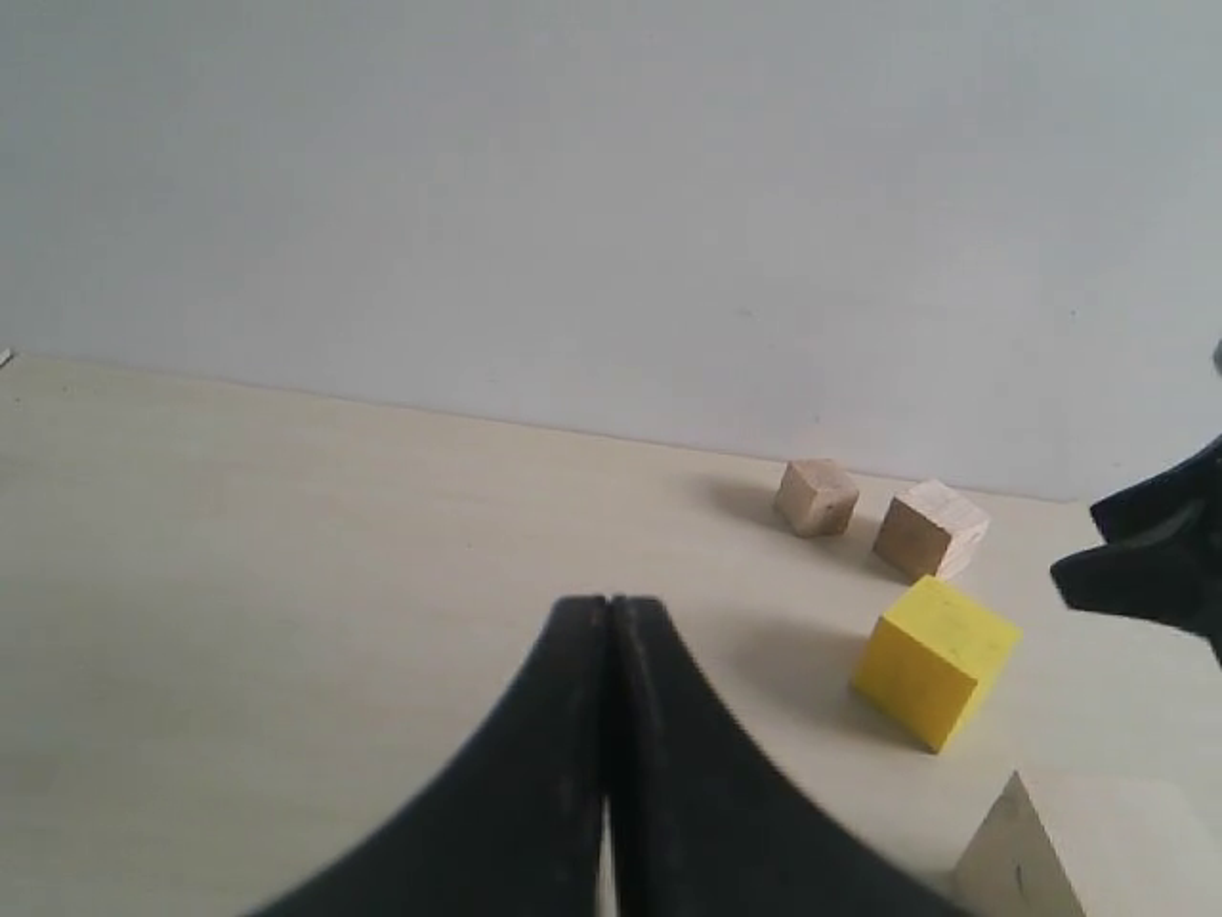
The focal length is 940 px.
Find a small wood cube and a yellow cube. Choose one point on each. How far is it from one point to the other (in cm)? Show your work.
Small wood cube: pixel (930, 533), depth ~ 64.0 cm
Yellow cube: pixel (936, 658), depth ~ 51.0 cm
Offset across the image ~ 6.6 cm
Depth offset = 64.0 - 51.0 = 13.0 cm
Total distance = sqrt(offset across the image**2 + depth offset**2) = sqrt(6.6**2 + 13.0**2) = 14.6 cm
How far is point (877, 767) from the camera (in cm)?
51.1
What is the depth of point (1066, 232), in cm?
65.5
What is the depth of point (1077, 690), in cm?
59.1
